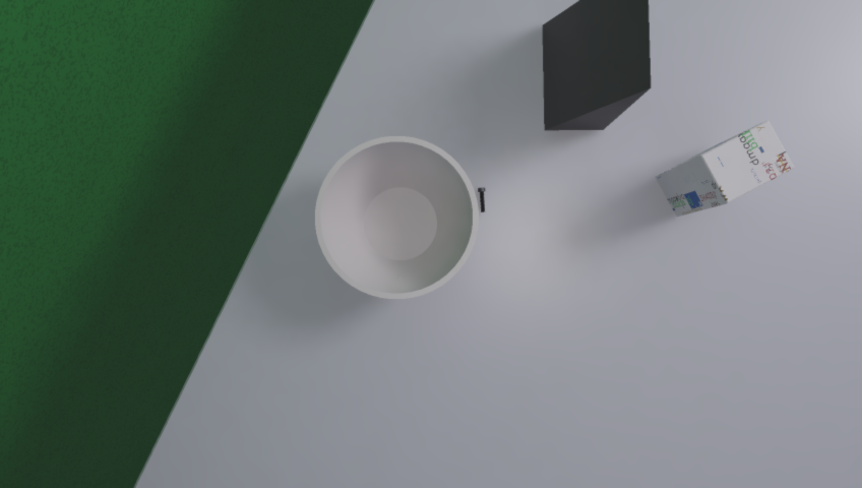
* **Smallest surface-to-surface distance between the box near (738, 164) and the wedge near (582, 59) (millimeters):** 57 mm
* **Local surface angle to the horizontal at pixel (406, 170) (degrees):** 60°
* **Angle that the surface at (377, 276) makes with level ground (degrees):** 63°
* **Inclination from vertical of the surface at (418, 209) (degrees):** 90°
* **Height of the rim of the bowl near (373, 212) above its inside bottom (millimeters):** 56 mm
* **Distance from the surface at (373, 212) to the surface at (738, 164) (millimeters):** 272 mm
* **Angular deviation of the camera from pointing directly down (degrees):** 3°
